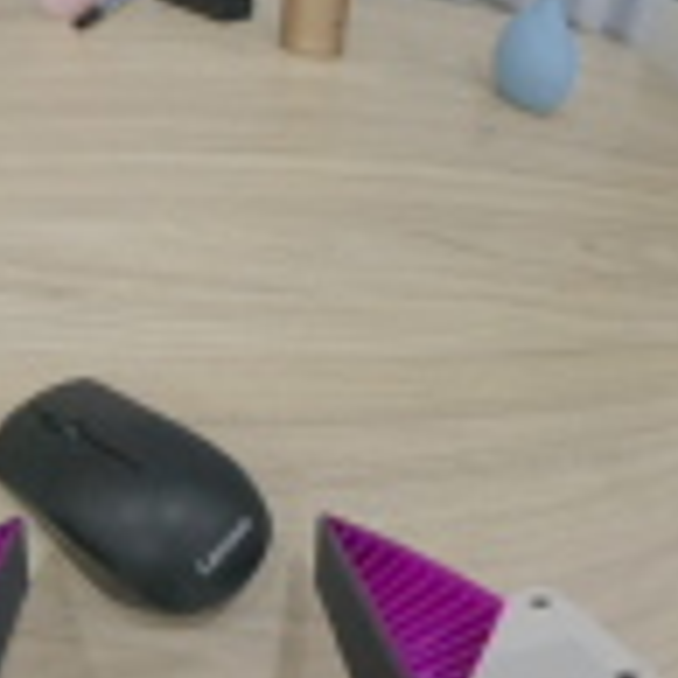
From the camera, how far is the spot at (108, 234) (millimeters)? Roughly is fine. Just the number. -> 306
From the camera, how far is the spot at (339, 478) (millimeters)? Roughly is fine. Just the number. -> 239
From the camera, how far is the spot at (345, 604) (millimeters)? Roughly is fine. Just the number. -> 132
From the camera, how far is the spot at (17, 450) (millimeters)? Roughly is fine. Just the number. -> 190
